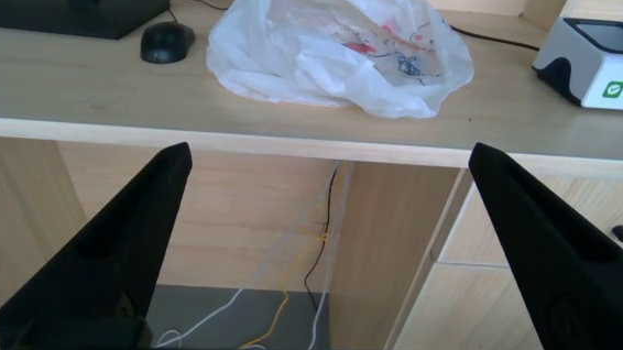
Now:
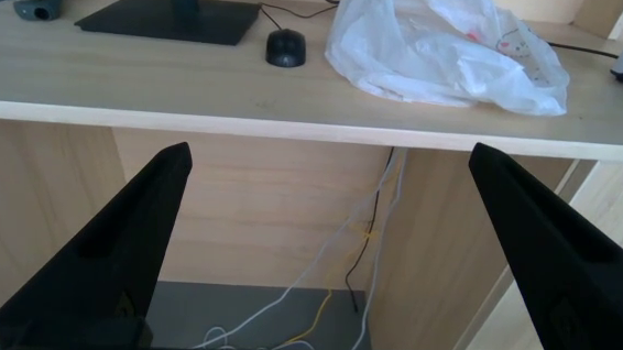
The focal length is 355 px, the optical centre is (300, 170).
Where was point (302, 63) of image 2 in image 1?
[180, 58]
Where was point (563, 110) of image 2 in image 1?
[433, 112]
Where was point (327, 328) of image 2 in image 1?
[282, 332]
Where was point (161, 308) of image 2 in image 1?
hidden
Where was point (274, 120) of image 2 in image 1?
[98, 124]
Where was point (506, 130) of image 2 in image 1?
[368, 134]
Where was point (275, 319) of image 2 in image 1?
[229, 322]
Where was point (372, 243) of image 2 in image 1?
[328, 245]
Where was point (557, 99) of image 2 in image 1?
[426, 99]
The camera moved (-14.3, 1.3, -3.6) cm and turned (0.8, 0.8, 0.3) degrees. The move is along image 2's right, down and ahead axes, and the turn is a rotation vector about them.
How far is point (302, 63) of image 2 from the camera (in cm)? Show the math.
In image 1: (180, 58)
Lens distortion: small
With the camera's turn undone = (180, 58) rotated by (-0.8, -0.8, -0.3) degrees = (174, 64)
Disparity in x = 174 − 302 = -128 px
Pixels from centre = 174 − 300 = -126 px
Depth = (focal length × move right − pixels from centre × move ahead) / disparity = (355 × (-14.3) − (-126) × (-3.6)) / (-128) = (-5076.5 − 453.6) / (-128) = -5530.1 / (-128) = 43.2 cm
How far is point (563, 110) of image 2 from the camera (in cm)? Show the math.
In image 1: (433, 112)
Lens distortion: too large to triangulate
Depth ≈ 32.7 cm
